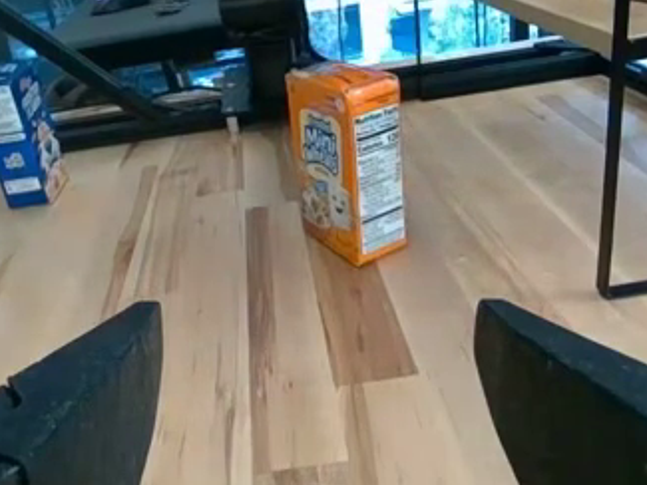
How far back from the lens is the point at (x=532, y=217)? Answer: Approximately 477mm.
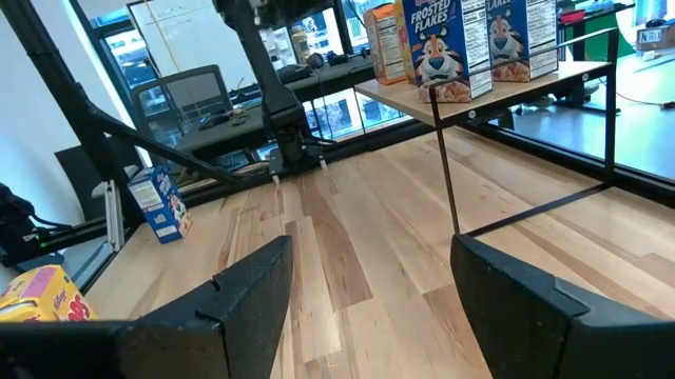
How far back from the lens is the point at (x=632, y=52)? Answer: Approximately 3781mm.
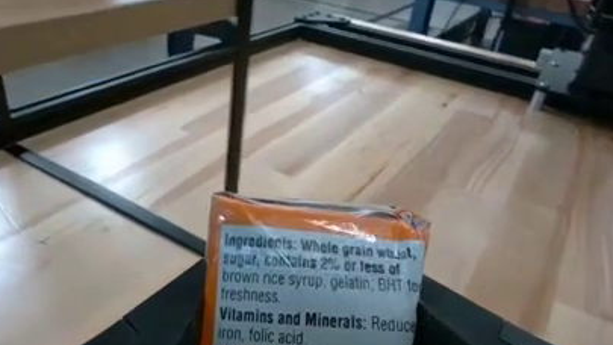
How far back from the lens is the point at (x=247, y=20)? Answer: Approximately 201mm.
